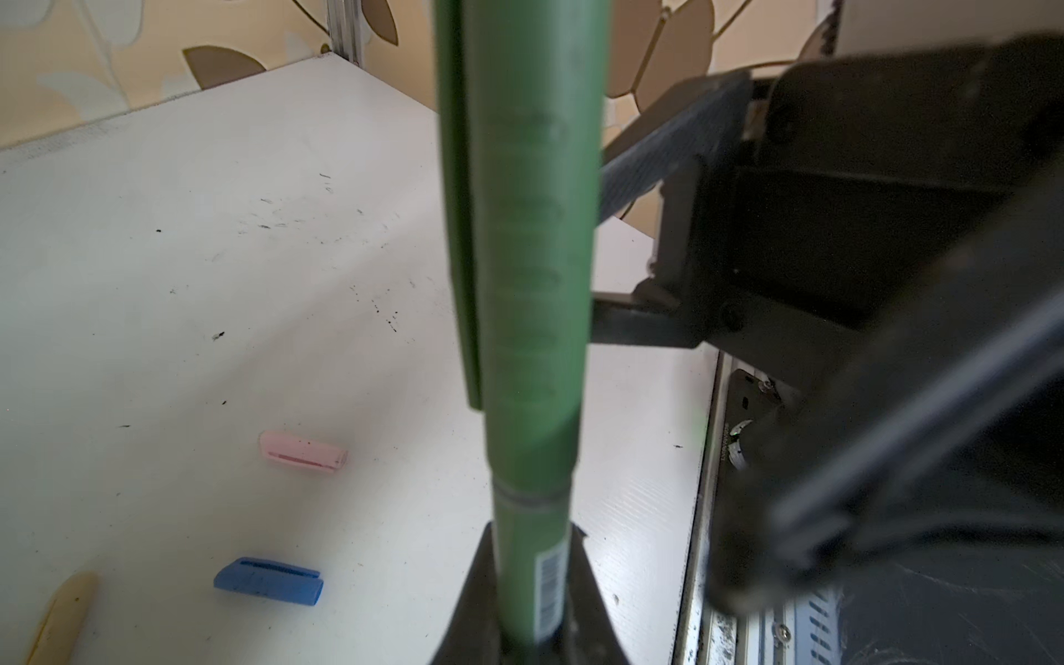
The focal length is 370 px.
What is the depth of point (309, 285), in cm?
35.1
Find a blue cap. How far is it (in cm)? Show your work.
Position in the image: (264, 578)
Opposite edges: (221, 570), (321, 589)
Span in pixels = sqrt((321 - 221)**2 + (589 - 570)**2) = 102 px
Actual span ~ 5.8 cm
Distance = focal length * actual span / span in pixels = 370 * 5.8 / 102 = 21.0 cm
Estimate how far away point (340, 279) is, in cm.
36.3
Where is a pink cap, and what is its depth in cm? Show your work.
Position in the image: (282, 446)
Opposite edges: (258, 440), (343, 464)
Span in pixels = sqrt((343 - 258)**2 + (464 - 440)**2) = 88 px
Actual span ~ 6.1 cm
Distance = focal length * actual span / span in pixels = 370 * 6.1 / 88 = 25.6 cm
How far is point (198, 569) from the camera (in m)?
0.224
